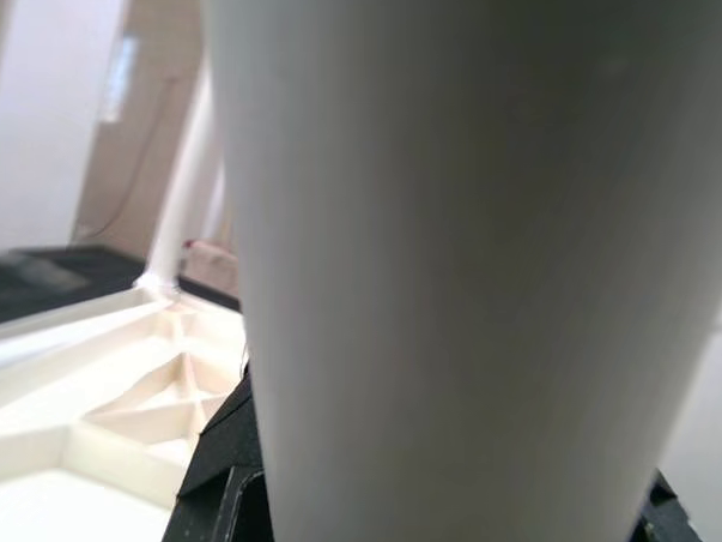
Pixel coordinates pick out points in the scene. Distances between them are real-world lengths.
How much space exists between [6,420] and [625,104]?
1.303 feet

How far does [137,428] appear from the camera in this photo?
0.332 meters

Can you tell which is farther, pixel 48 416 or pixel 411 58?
pixel 48 416

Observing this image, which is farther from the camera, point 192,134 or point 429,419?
point 192,134

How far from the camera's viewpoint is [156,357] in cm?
47.3

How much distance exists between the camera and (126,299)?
545 mm

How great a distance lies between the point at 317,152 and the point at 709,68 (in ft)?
0.112

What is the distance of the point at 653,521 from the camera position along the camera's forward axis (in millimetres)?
62

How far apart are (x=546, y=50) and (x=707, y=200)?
21mm

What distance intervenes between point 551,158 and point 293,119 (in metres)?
0.023

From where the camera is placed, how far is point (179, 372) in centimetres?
43.8

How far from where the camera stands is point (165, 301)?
582 millimetres

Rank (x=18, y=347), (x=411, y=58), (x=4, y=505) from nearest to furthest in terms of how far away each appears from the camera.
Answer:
(x=411, y=58) < (x=4, y=505) < (x=18, y=347)

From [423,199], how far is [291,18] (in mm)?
19

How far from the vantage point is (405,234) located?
0.044 metres

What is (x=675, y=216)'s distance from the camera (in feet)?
0.144

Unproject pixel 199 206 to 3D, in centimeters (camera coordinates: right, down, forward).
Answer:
(-21.0, -8.3, 62.3)

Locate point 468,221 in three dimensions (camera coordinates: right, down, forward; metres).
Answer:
(0.009, -0.004, 0.043)

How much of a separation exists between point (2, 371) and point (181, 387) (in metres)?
0.131

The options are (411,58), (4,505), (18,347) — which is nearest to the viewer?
(411,58)

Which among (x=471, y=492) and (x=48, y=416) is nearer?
(x=471, y=492)

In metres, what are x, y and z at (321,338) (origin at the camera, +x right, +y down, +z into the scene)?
(-0.004, 0.007, 0.051)

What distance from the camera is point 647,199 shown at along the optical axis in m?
0.043
